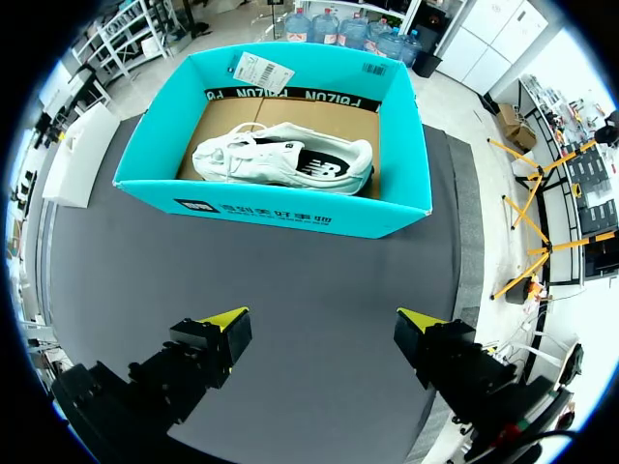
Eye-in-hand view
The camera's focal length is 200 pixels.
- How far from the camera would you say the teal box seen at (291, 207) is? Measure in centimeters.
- around 21.5 cm
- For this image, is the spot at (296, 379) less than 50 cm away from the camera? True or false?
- true
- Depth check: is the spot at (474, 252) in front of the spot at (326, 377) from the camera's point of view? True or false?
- false
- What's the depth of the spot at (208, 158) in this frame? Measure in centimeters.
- around 24.2 cm
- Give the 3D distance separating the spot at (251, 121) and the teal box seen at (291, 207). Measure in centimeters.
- around 26.5 cm
